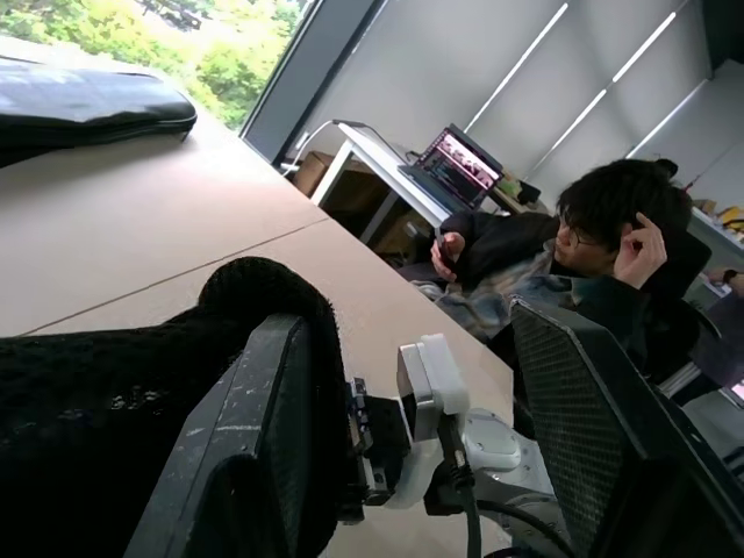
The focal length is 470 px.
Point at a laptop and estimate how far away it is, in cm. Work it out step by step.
Pixel: (456, 171)
Edge pixels: (428, 148), (484, 197)
Size in pixels = √((484 − 428)² + (197 − 148)²) = 74 px
Actual size ≈ 28.9 cm
Depth = focal length × actual size ÷ size in pixels = 470 × 28.9 ÷ 74 = 183.6 cm
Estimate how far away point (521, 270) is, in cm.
114.7
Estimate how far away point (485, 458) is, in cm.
29.9
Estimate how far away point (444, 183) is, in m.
1.81
